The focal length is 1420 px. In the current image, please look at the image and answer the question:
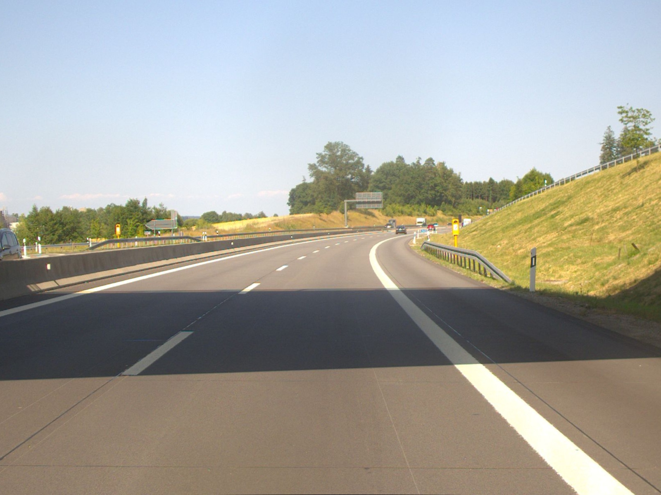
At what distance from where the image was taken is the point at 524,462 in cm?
928

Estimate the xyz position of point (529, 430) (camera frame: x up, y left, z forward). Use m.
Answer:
(-1.38, -1.51, 10.75)

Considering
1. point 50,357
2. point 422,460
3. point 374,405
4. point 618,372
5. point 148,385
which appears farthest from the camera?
point 50,357

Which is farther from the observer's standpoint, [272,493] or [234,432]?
[234,432]

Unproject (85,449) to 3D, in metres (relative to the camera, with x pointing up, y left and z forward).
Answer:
(-1.37, 1.67, 9.66)

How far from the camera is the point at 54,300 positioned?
2827 centimetres

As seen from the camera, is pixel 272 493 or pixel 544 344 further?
pixel 544 344

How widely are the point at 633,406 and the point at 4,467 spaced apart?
18.9 ft

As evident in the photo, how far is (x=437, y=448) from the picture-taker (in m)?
9.95

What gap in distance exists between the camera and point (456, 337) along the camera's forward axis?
19796 mm

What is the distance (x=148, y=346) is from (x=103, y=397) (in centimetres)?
525

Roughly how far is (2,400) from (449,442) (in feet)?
14.3

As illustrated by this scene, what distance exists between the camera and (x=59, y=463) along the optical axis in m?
9.09

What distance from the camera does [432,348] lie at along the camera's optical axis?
1816 cm

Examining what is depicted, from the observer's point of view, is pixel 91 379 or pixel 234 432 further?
pixel 91 379

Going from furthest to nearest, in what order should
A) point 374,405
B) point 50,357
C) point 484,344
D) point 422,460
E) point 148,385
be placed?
point 484,344 → point 50,357 → point 148,385 → point 374,405 → point 422,460

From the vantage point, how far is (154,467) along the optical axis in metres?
8.99

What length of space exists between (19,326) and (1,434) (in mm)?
10865

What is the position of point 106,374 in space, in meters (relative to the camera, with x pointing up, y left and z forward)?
(-1.30, 2.30, 14.56)

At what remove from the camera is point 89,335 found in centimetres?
1959

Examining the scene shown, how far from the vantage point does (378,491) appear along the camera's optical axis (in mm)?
8277

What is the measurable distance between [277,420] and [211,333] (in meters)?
8.79

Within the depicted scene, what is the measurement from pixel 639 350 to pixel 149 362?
6319 mm
